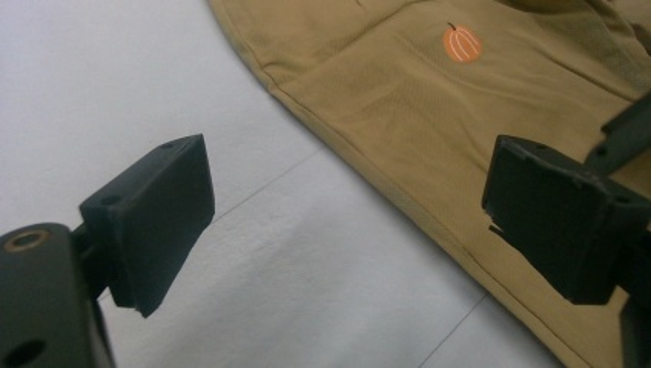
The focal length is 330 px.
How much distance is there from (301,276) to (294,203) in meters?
0.032

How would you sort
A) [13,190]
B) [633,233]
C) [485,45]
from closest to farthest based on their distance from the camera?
1. [633,233]
2. [13,190]
3. [485,45]

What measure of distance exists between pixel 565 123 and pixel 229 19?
19.5cm

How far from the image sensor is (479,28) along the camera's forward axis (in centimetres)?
19.4

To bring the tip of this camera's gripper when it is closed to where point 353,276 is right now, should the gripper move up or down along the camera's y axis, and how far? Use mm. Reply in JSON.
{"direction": "down", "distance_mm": 42}

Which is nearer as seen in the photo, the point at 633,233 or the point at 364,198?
the point at 633,233

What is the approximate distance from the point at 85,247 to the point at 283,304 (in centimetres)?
7.8

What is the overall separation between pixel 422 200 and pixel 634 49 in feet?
0.516

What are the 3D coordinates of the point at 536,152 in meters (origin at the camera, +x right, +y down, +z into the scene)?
(0.051, -0.008, 0.081)

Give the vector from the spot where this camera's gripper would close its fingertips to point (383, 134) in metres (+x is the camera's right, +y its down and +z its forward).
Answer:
(0.023, -0.020, 0.056)

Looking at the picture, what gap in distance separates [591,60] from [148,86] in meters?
0.244

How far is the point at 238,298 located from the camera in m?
0.128

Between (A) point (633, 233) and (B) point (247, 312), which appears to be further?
(B) point (247, 312)

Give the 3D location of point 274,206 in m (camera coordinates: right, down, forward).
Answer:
(-0.023, 0.010, 0.146)

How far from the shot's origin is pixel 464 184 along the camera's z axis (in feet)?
0.498

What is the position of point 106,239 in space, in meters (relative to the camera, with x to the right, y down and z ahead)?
(-0.042, 0.011, 0.063)

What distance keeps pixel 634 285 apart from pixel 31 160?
0.214 m

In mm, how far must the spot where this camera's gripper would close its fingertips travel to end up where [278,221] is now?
48

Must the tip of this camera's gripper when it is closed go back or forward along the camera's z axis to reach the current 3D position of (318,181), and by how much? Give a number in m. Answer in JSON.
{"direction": "forward", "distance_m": 0.045}

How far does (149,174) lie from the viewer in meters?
0.073

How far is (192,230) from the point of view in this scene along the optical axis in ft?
0.287

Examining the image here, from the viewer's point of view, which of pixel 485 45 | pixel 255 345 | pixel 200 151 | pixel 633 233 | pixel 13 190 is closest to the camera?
pixel 633 233

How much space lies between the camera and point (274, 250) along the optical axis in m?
0.137

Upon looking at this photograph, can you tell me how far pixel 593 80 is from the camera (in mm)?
182

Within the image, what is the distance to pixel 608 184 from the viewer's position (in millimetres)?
66

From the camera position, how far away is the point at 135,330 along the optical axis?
12.1 centimetres
